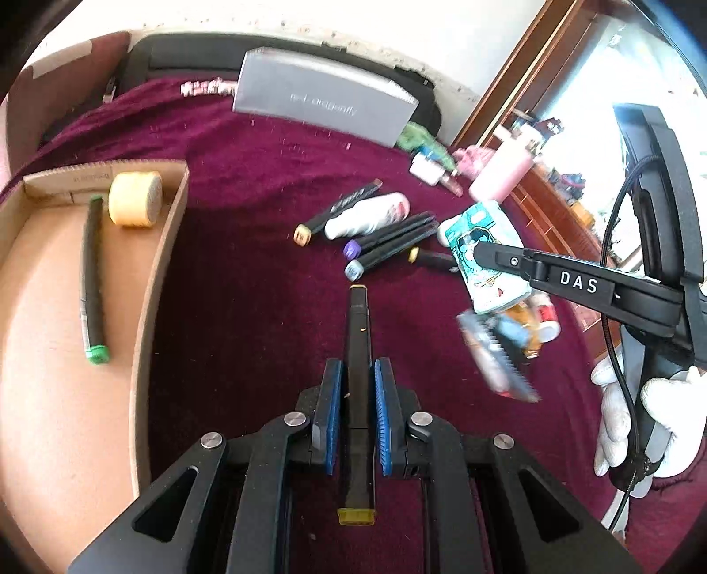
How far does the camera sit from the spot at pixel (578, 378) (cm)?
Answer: 26.6 cm
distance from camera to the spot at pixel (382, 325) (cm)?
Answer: 19.1 cm
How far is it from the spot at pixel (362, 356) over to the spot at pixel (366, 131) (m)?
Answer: 0.400 m
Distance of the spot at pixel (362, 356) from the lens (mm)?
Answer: 123 mm
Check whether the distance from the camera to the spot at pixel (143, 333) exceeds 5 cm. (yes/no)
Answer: yes
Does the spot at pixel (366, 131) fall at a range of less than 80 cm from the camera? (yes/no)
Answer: yes
